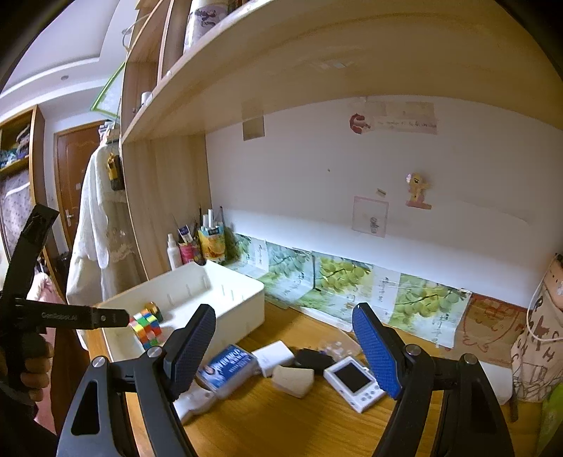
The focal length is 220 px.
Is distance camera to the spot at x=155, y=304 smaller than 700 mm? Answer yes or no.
Yes.
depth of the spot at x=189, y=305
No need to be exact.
490 mm.
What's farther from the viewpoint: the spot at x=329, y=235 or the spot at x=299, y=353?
The spot at x=329, y=235.
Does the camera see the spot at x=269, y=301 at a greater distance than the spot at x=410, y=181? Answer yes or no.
Yes.
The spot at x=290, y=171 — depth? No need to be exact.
481 mm.
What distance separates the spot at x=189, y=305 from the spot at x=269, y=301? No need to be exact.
199 mm.
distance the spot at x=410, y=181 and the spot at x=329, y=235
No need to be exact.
210 mm.
